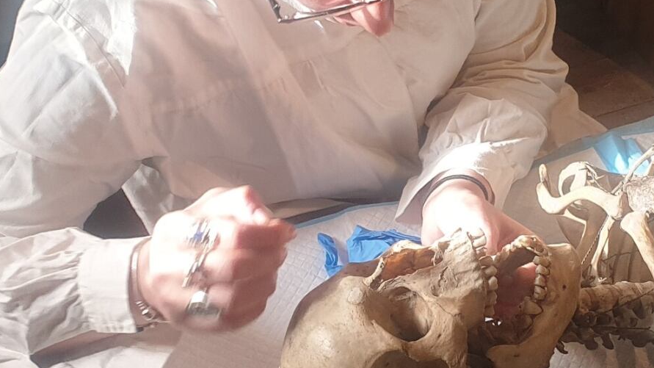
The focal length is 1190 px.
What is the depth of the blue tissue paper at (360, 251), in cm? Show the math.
Edges: (325, 273), (416, 239)
Actual span ≈ 10.9 cm
Apparent span = sqrt((416 - 325)^2 + (273 - 239)^2) = 97 px
Distance = focal length * actual span / apparent span = 1190 * 10.9 / 97 = 133.7 cm
